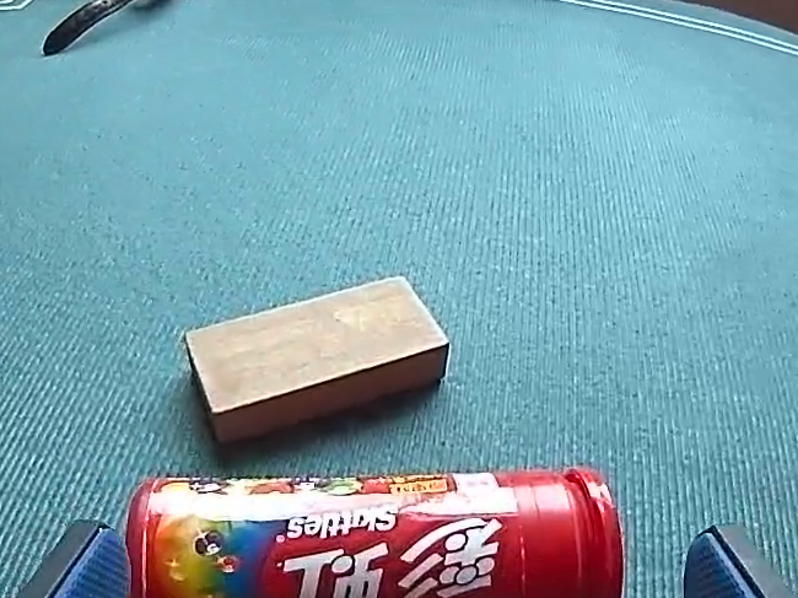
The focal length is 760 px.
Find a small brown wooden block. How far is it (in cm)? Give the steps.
Pixel: (355, 345)
Edges: (201, 389), (437, 324)
Span in pixels = √((437 − 201)² + (389 − 324)²) = 245 px
Actual span ≈ 5.9 cm
Depth = focal length × actual span / span in pixels = 760 × 5.9 / 245 = 18.3 cm
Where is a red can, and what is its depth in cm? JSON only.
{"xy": [240, 567], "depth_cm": 12.2}
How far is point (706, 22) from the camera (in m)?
0.412
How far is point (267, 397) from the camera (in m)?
0.167
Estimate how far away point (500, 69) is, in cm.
32.6
